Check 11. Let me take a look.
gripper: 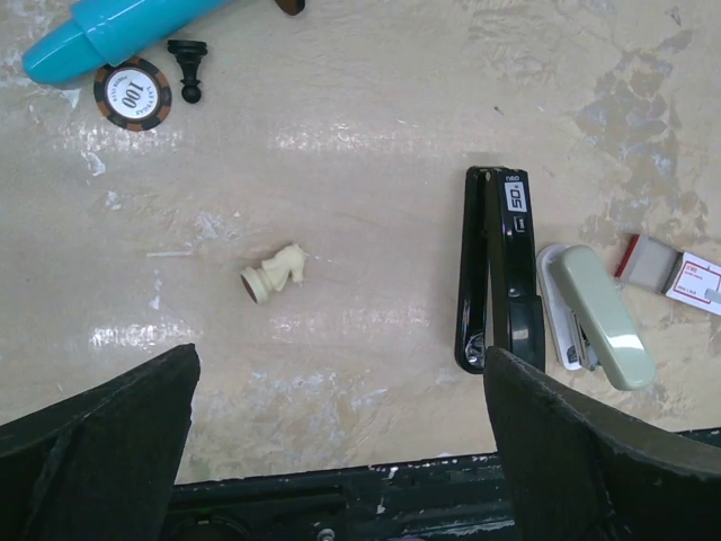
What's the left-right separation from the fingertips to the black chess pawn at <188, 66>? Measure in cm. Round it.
9 centimeters to the left.
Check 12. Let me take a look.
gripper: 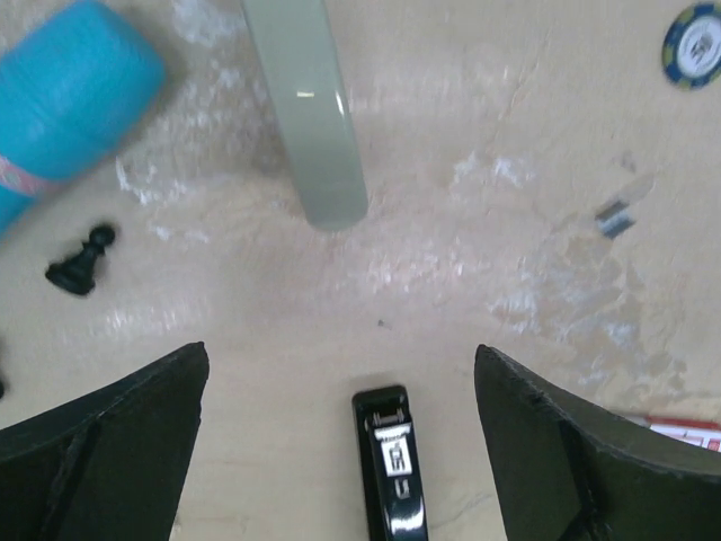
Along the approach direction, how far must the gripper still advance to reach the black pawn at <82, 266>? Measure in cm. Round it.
7 centimeters.
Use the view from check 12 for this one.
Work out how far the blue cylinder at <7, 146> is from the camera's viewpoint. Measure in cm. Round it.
17 centimeters.
